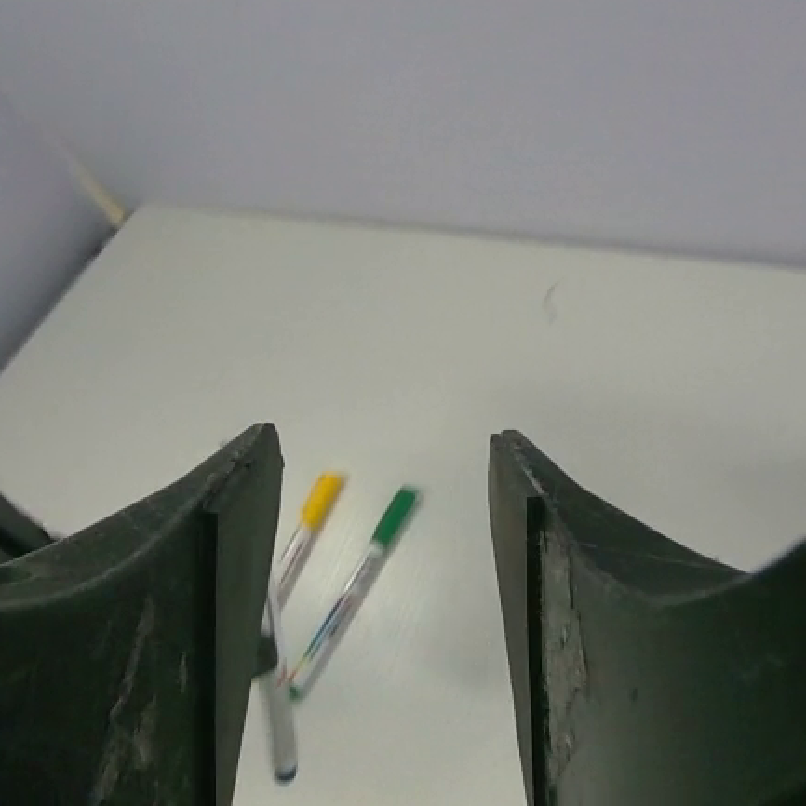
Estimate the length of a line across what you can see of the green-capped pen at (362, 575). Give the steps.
Physical span ≈ 13.9 cm
Edges: (294, 694), (413, 488)
Span in pixels = √((413 - 294)² + (694 - 488)²) = 238 px
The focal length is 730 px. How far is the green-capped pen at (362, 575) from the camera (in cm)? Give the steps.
Depth = focal length × physical span / span in pixels = 730 × 13.9 / 238 = 42.6 cm
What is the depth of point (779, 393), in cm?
44.1
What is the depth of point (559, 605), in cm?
7.6
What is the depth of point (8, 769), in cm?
5.7
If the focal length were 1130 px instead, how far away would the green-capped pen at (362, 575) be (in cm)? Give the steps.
Depth = focal length × physical span / span in pixels = 1130 × 13.9 / 238 = 66.0 cm
